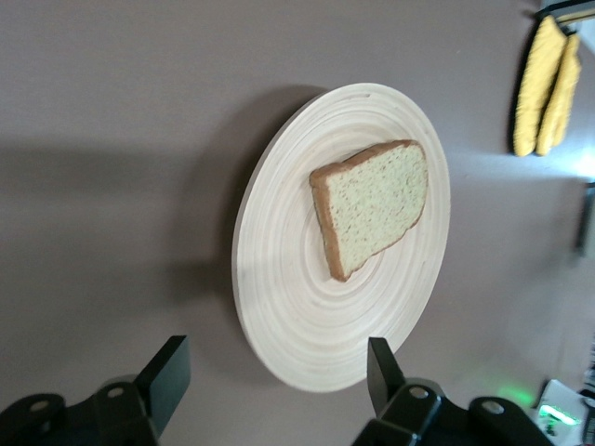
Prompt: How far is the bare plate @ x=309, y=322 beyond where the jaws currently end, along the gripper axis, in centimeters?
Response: 18.9 centimeters

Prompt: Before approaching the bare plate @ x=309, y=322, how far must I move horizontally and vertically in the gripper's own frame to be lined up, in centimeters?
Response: Right 1.9 centimeters, then down 4.9 centimeters

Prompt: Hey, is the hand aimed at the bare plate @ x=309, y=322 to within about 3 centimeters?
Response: No

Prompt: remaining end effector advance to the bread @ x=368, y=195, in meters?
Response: 0.200 meters

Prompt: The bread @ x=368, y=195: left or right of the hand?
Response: Right

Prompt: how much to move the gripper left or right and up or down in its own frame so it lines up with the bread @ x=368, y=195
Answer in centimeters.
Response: Right 7.7 centimeters, then up 7.6 centimeters

